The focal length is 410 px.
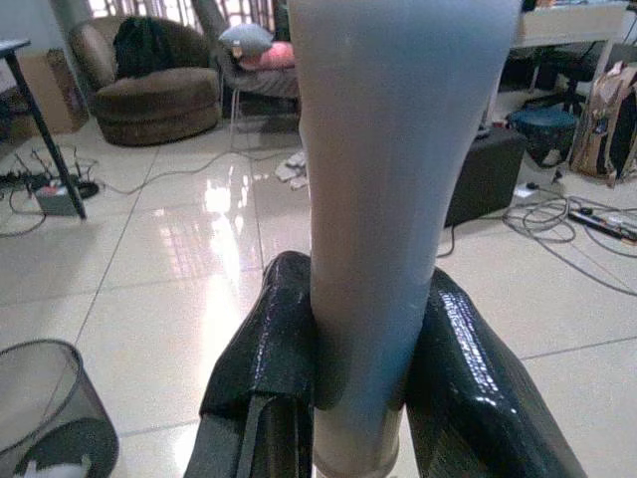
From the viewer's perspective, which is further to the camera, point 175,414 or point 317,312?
point 175,414

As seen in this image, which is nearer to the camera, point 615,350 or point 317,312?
point 317,312

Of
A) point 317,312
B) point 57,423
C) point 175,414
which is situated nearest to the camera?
point 317,312

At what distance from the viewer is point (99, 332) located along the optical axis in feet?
3.599

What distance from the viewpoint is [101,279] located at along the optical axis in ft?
4.224

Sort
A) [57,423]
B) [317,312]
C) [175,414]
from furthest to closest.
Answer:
[175,414], [57,423], [317,312]

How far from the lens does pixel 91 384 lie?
76.0cm

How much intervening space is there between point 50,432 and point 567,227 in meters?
1.533

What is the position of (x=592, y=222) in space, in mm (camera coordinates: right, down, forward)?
(939, -60, 1403)

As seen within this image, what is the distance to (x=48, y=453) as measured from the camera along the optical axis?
69.1cm

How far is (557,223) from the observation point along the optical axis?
142.7 centimetres

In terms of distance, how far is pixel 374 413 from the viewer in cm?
7.7

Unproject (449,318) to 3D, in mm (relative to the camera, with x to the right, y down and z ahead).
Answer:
(21, 13, 68)

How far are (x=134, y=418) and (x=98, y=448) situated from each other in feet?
0.385

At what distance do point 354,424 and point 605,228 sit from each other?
5.280 feet

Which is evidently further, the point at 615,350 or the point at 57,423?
the point at 615,350

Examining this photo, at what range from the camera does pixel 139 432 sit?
0.858 metres

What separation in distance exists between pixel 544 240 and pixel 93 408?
134.5 centimetres

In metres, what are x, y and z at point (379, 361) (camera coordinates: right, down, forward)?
(0.010, 0.020, 0.068)

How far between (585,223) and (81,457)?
1584 millimetres

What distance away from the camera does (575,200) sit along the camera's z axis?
60.62 inches

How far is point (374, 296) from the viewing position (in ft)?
0.198
